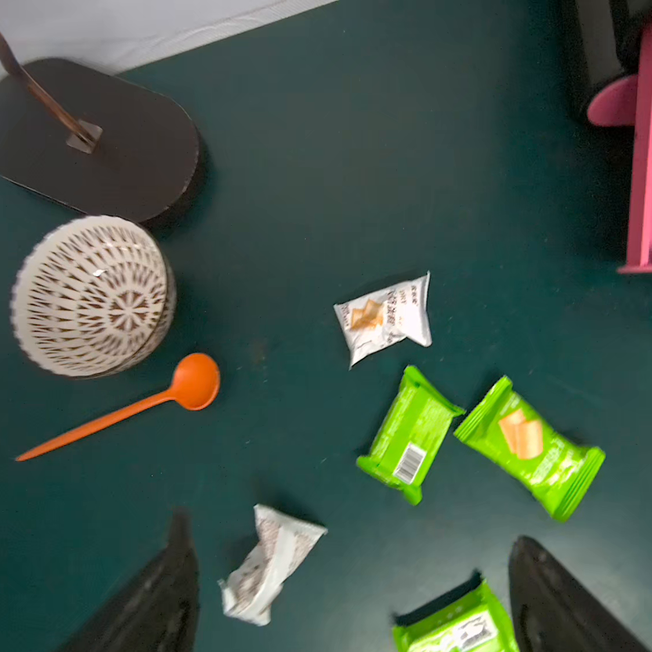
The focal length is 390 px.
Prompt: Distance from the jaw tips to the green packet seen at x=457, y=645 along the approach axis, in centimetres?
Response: around 7.9 cm

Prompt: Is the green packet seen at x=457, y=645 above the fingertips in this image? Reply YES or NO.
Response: NO

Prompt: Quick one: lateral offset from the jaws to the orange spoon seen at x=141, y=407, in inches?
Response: 6.5 in left

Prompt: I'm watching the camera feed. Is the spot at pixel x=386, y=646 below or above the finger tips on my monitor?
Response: below

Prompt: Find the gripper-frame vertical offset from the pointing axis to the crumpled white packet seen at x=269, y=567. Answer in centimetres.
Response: 15.2 cm down

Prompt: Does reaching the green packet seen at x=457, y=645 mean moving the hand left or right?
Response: right

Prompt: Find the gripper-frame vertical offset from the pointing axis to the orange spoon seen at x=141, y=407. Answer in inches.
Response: 3.8 in down

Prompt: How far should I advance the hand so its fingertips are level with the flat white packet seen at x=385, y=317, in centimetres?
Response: around 21.0 cm

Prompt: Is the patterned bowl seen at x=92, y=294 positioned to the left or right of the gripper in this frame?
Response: left

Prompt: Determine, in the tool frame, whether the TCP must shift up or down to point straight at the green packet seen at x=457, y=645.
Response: down

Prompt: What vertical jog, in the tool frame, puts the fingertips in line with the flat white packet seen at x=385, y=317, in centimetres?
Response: 3.4 cm down

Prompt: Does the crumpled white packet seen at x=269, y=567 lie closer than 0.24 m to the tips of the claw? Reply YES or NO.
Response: YES

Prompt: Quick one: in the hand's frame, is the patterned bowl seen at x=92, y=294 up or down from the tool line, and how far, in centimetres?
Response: 2.1 cm down

